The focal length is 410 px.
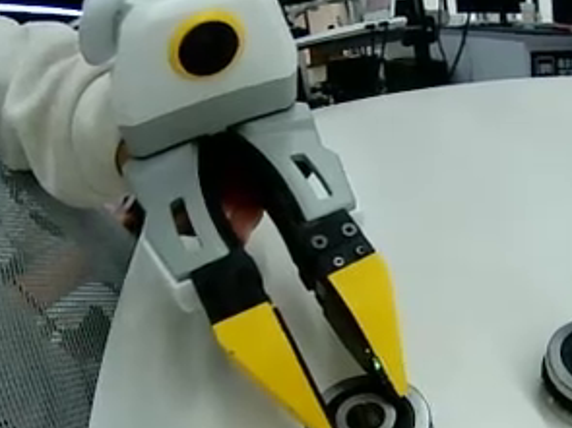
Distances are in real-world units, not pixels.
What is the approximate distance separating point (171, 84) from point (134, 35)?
24 millimetres

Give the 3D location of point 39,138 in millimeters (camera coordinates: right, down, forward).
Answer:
(-177, -59, 252)

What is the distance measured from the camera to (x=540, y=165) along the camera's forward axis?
0.291 m

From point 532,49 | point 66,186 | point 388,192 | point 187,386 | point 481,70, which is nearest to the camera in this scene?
point 187,386

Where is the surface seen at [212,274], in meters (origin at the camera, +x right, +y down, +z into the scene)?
(-0.025, 0.019, 0.134)

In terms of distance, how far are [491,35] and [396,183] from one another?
2.124 meters

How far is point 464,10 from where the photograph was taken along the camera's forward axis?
2.294m

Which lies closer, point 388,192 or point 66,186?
point 66,186

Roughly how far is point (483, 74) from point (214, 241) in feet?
7.910

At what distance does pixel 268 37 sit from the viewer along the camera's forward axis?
14.9 cm

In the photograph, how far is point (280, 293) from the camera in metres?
0.220

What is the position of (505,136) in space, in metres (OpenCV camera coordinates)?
(0.212, -0.084, 0.361)

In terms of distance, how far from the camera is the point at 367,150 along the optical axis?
0.396m

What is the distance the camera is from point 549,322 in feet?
0.488

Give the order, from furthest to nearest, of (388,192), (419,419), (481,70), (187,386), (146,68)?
(481,70)
(388,192)
(187,386)
(146,68)
(419,419)

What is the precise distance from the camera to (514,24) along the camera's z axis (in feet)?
6.590

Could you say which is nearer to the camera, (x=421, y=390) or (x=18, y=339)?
(x=421, y=390)

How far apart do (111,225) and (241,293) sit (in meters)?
0.245

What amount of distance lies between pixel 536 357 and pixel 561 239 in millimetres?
97

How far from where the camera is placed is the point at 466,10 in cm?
228.3

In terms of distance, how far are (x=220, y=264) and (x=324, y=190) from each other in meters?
0.049

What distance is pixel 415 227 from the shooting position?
0.807 feet
